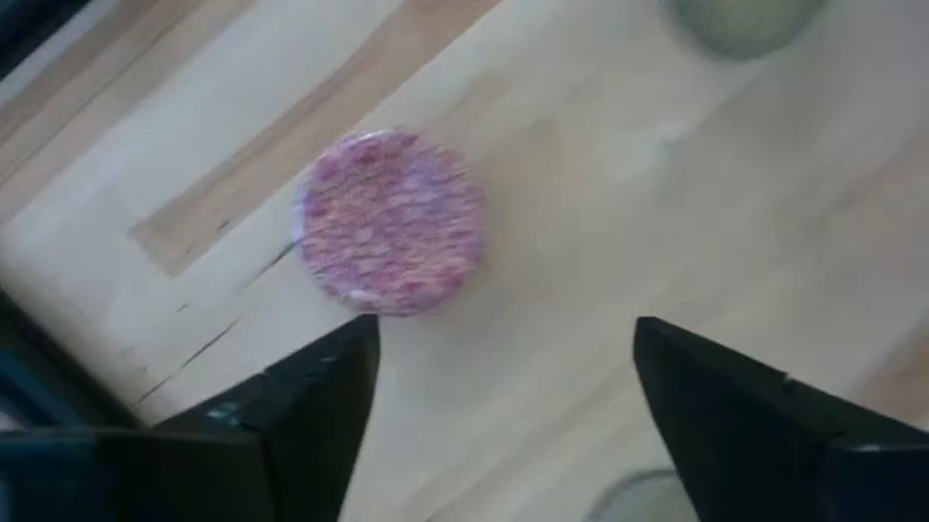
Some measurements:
The gripper, to aim squarely at the squat pink patterned cup at column 392, row 200, must move in the image up.
To bring the tool in line with the squat pink patterned cup at column 392, row 200, nudge it left.
